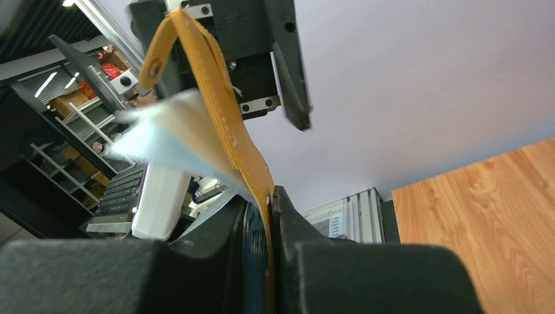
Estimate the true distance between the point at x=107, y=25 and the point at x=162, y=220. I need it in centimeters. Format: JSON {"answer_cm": 47.8}
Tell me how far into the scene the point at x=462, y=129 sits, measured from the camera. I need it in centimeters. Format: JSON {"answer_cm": 60.1}
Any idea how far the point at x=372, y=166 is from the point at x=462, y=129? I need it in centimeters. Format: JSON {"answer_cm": 20.8}
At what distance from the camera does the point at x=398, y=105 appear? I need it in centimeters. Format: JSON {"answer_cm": 60.5}
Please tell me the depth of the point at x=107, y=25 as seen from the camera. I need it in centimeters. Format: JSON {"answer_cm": 60.9}
